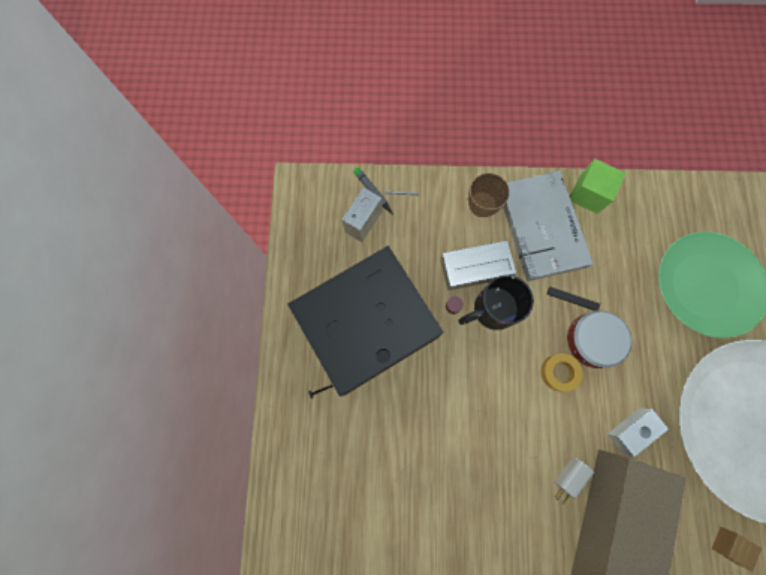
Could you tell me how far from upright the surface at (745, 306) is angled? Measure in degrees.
About 65 deg
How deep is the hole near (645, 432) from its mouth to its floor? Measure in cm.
About 2.1 cm
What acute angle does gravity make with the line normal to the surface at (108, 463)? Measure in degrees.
About 90 deg
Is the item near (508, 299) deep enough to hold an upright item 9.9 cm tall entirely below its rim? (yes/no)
No
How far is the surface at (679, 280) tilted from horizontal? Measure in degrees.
About 2 deg
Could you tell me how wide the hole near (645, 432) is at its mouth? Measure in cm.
About 1.7 cm
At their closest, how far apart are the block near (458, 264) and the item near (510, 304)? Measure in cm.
About 0.8 cm
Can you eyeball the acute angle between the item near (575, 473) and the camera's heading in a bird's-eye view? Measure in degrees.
About 42 deg
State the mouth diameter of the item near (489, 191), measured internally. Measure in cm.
About 5.8 cm
